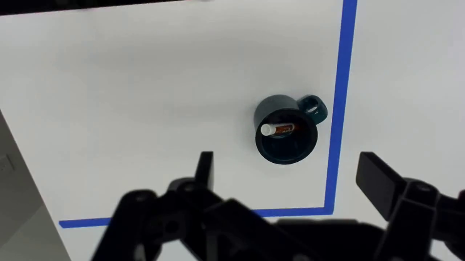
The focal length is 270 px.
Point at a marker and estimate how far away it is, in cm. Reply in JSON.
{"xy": [283, 128], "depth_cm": 45.0}
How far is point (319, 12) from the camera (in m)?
0.450
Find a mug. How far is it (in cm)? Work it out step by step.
Position in the image: (292, 116)
Edge pixels: (290, 97), (290, 164)
Apparent span = 164 − 97 = 67 px
True span ≈ 11.9 cm
Depth = focal length × true span / apparent span = 270 × 11.9 / 67 = 48.0 cm
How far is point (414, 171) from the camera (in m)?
0.586
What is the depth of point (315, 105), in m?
0.462
